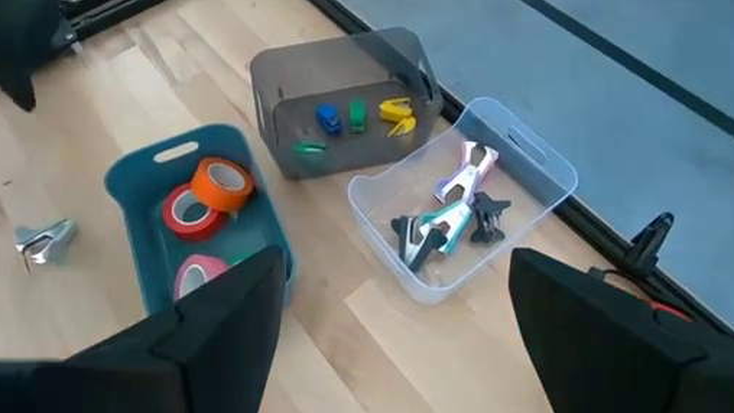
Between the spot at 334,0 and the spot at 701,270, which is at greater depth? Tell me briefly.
The spot at 701,270 is farther.
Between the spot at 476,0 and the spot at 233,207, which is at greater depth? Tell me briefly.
The spot at 476,0 is farther.
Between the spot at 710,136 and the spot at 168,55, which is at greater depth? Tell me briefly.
The spot at 710,136 is farther.
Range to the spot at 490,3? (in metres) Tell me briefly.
Its depth is about 1.96 m.
